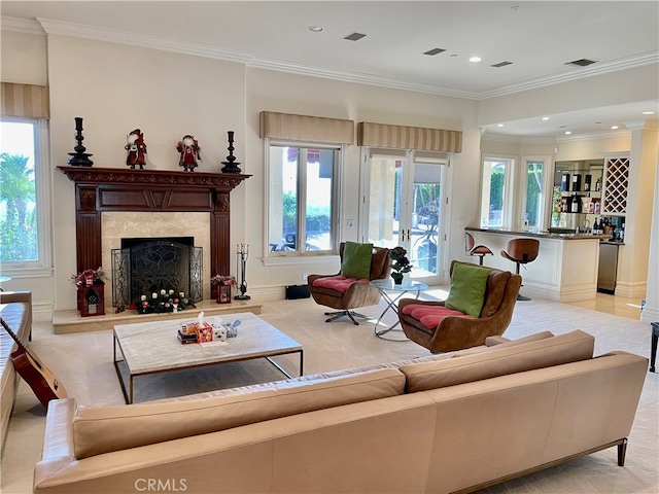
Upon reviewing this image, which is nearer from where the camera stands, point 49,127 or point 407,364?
point 407,364

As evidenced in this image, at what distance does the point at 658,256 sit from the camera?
18.9ft

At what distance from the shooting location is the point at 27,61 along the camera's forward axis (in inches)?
202

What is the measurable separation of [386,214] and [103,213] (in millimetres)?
4039

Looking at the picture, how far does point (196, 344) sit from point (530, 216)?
794 centimetres

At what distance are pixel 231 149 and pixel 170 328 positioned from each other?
106 inches

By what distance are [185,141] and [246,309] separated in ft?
6.89

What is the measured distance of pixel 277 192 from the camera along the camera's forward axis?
670cm

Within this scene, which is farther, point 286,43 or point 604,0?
point 286,43

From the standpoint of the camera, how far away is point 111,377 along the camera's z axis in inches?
150

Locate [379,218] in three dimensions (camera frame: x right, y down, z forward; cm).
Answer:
(77, -44, 750)

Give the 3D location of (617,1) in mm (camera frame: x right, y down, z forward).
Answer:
(2479, -2115, 4168)

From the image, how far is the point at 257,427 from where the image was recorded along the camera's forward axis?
1679 mm

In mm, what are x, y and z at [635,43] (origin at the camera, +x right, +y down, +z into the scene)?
(3335, -2214, 5270)

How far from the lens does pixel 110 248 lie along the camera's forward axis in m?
5.48

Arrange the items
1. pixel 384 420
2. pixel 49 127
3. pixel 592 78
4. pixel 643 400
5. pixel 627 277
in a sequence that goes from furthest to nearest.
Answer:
1. pixel 627 277
2. pixel 592 78
3. pixel 49 127
4. pixel 643 400
5. pixel 384 420

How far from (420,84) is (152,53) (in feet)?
12.9

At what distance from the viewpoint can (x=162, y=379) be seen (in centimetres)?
378

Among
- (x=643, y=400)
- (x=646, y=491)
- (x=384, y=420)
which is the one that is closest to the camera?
(x=384, y=420)

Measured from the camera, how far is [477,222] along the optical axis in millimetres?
8445

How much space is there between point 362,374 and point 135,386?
232 cm

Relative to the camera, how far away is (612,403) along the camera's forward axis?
2492 millimetres
